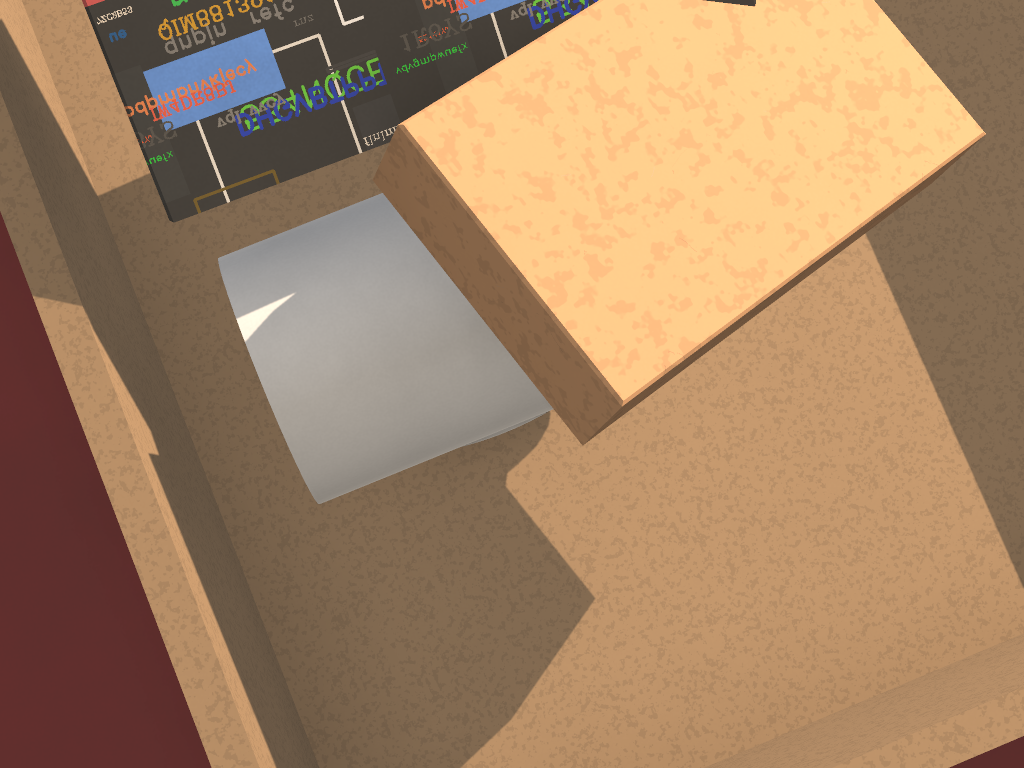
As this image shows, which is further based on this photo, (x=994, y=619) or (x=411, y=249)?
(x=994, y=619)

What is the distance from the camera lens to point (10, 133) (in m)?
0.457

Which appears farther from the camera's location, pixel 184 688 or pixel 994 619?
pixel 994 619

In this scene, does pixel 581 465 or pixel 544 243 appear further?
pixel 581 465

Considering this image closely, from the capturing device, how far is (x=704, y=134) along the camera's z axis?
0.445m

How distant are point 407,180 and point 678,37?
0.077 m

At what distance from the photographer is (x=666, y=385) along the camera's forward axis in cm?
56.8

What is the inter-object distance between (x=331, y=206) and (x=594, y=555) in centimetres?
13.5

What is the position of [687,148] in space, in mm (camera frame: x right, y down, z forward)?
(42, -56, 442)

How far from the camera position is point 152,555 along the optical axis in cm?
44.3

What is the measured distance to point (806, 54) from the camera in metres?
0.460

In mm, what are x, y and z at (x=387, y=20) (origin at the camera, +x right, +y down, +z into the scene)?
(-30, -87, 440)

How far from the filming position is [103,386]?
0.448m

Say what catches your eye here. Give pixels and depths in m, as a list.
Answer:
- box [665, 179]: 0.438 m

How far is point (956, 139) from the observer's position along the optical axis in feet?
1.523

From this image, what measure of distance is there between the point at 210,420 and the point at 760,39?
0.211m

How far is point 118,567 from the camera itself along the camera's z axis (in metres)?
0.561

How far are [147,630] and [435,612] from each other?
8.7 cm
